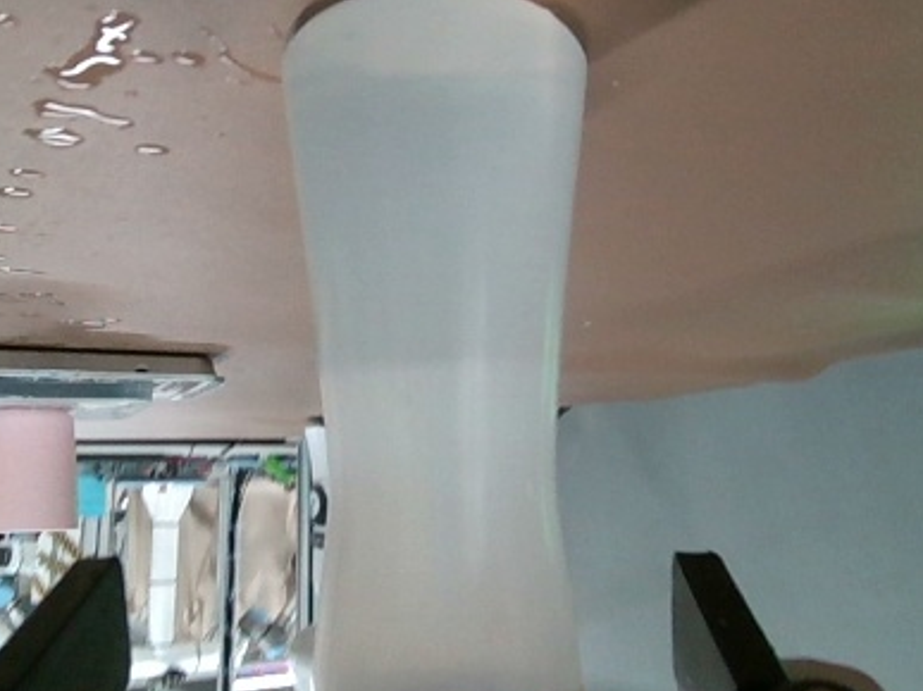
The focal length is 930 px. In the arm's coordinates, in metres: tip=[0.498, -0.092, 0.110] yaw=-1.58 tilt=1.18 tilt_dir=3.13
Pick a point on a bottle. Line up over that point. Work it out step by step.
Bottle: pixel (437, 370)
Going straight down, the gripper lands at: (402, 565)
Gap right in the picture ≈ 0.006 m
Gap up in the picture ≈ -0.001 m
Picture right, in the arm's axes = (cos(yaw), sin(yaw)) = (cos(-1.58), sin(-1.58)) = (-0.009, -1.000)
Picture up, in the arm's axes = (-sin(yaw), cos(yaw)) = (1.000, -0.009)
Move = gap right * picture right + gap up * picture up = 0.006 * (-0.009, -1.000) + (-0.001) * (1.000, -0.009) = (-0.001, -0.006) m
New position = tip + move = (0.498, -0.092) + (-0.001, -0.006) = (0.497, -0.098) m
Distance to move = sqrt((-0.001)^2 + (-0.006)^2) = 0.006 m
Lined up before the move (within 0.02 m)? 0.006 < 0.02, so yes
